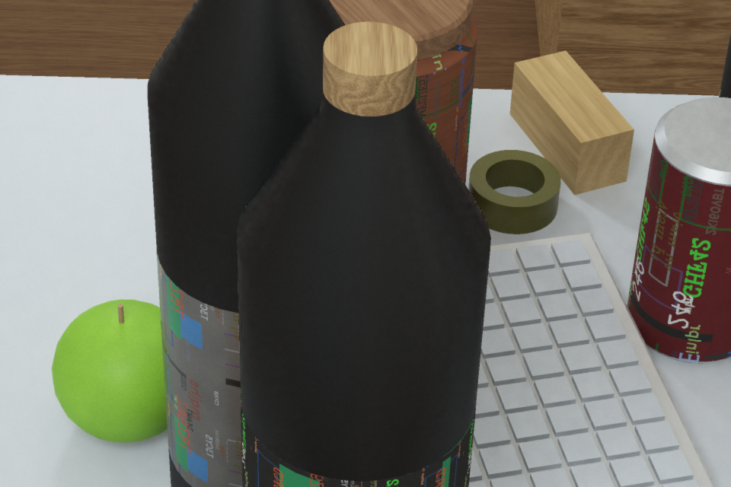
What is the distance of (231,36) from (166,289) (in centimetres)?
12.7

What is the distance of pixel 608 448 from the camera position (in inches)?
34.46

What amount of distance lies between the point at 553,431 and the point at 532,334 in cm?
6.3

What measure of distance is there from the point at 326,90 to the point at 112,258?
16.05 inches

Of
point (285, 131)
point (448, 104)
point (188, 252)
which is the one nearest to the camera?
point (285, 131)

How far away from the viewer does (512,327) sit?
93.6cm

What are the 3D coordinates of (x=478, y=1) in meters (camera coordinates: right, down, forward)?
(0.167, -0.358, 2.791)

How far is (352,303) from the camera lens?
2.034ft

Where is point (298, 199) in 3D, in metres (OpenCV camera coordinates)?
(-0.022, -0.014, 0.621)

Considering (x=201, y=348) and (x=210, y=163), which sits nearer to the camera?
(x=210, y=163)

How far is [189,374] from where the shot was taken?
30.45 inches

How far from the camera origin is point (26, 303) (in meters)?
0.964

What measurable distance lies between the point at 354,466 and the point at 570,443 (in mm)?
233

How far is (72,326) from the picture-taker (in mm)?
873

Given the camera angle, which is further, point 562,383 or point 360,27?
point 562,383

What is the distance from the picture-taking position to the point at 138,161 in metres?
1.054

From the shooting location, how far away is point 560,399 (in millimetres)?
899

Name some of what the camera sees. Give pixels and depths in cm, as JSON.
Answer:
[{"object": "bottle", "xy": [362, 289], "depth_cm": 61.9}]
